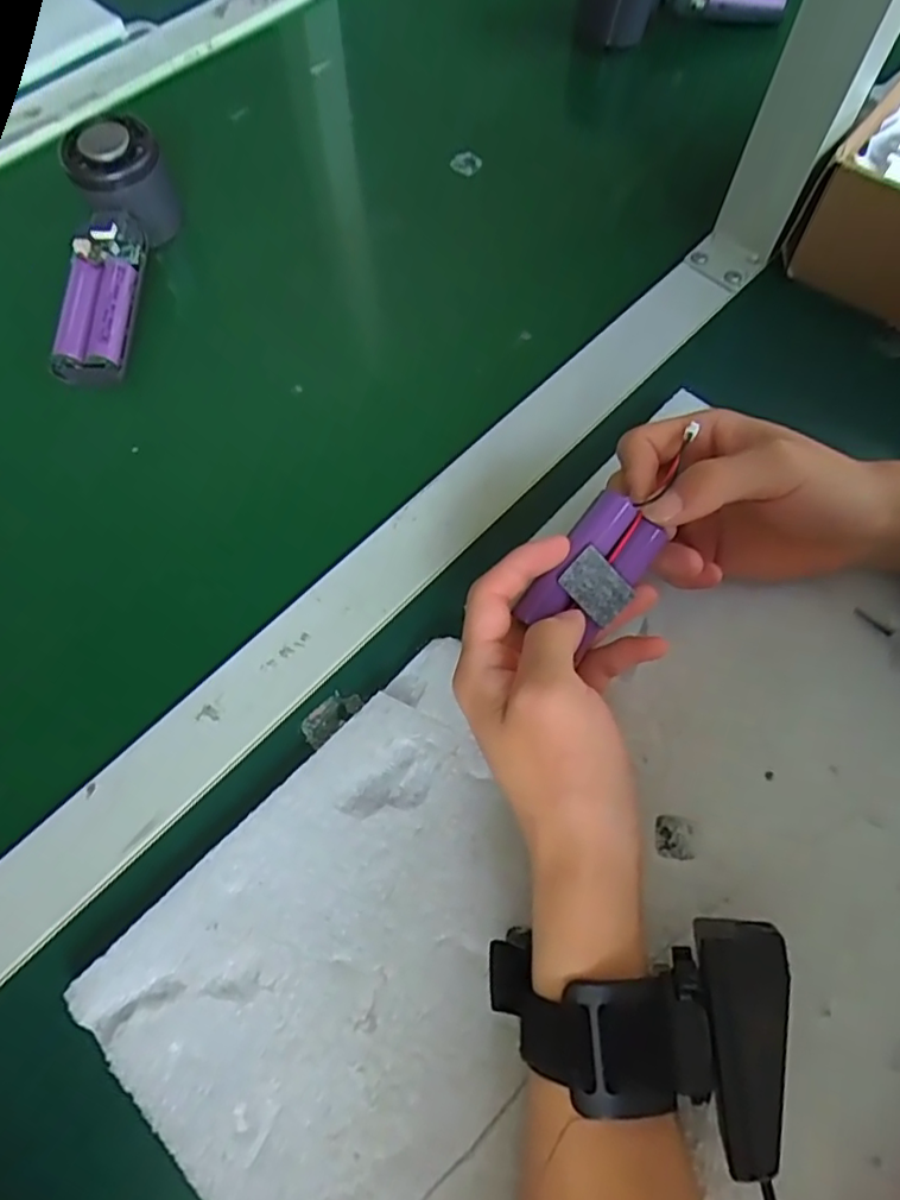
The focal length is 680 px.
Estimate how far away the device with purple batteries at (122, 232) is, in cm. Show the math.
Edges: (123, 116), (111, 382)
Physical size ≈ 15.6 cm
Size in the image = sqrt((123 - 111)^2 + (382 - 116)^2) = 266 px
Distance = focal length * physical size / size in the image = 680 * 15.6 / 266 = 39.9 cm
